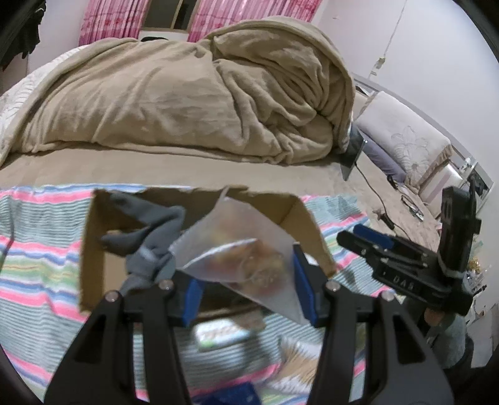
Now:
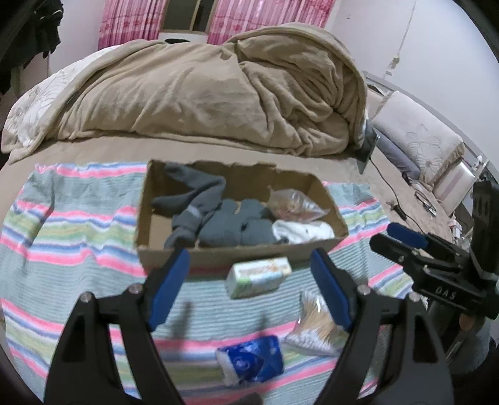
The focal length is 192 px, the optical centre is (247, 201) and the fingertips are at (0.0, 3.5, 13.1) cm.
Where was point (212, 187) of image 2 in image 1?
[168, 222]
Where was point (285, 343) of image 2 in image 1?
[264, 387]
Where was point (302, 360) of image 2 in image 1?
[284, 400]
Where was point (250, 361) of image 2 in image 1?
out of view
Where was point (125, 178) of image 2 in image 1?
[78, 205]
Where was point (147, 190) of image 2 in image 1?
[93, 227]
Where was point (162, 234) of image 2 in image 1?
[118, 277]
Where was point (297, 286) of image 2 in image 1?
[274, 331]
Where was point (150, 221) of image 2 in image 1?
[103, 260]
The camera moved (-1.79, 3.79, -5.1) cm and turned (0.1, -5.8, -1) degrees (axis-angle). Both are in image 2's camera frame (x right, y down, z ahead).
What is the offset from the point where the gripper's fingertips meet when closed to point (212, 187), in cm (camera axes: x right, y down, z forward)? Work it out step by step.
In image 1: (168, 222)
Lens distortion: small
Corrected for the turn = (168, 222) rotated by (-0.1, 5.8, 1) degrees = (190, 220)
Parallax in y = 220 - 187 = 33 px
Pixels from centre = 220 - 201 = 19 px
Depth = (focal length * move down - pixels from centre * move ahead) / parallax = (192 * 3.79 - 19 * (-5.1)) / 33 = (727.68 - (-96.9)) / 33 = 824.58 / 33 = 25.0 cm
Right of the camera = (x - centre x) * depth / focal length = (212 - 247) * 25.0 / 192 = -4.6 cm
Down from the camera = (y - centre y) * depth / focal length = (187 - 201) * 25.0 / 192 = -1.8 cm
From the fingertips = (right, down, depth) - fingertips = (-4.6, -1.8, 25.0) - (0.0, 3.5, 13.1) = (-4.6, -5.3, 11.9) cm
Would the fingertips close on that exact spot? no
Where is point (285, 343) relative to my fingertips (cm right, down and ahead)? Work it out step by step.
In image 1: (264, 387)
Lens distortion: too large to triangulate
Estimated depth: about 18.9 cm
Right of the camera: about 4.7 cm
Down from the camera: about 17.9 cm
From the fingertips = (right, down, depth) - fingertips = (4.7, 17.9, 18.9) - (0.0, 3.5, 13.1) = (4.7, 14.4, 5.8) cm
Would the fingertips close on that exact spot? no
